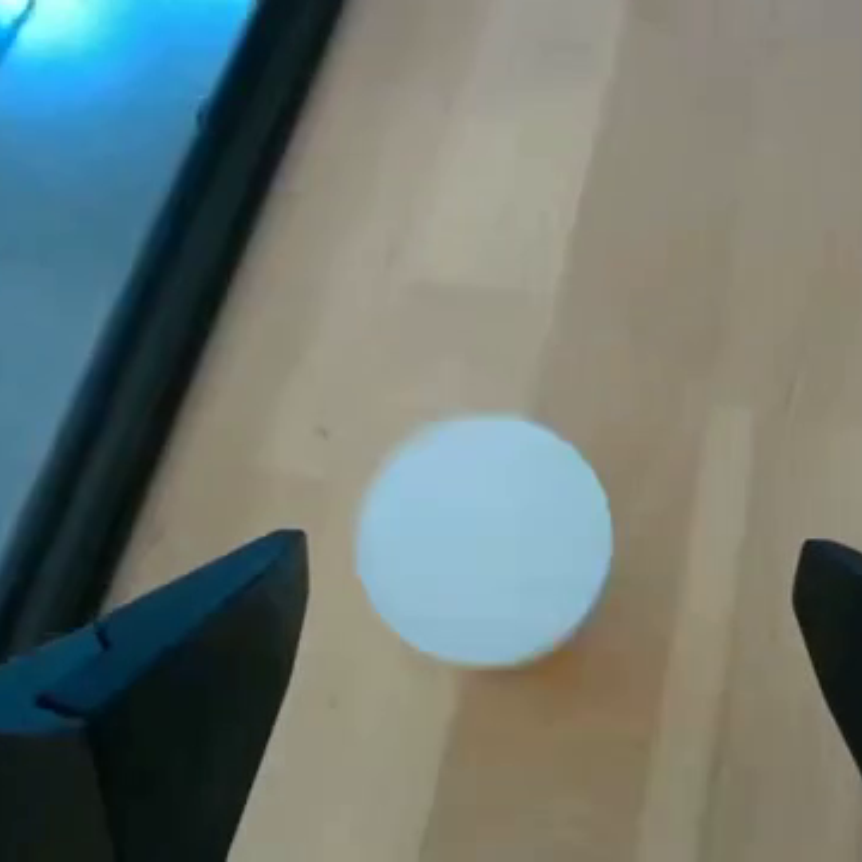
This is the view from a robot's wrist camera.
- sideways move to the cap: left: 1 cm
- range to the cap: 13 cm
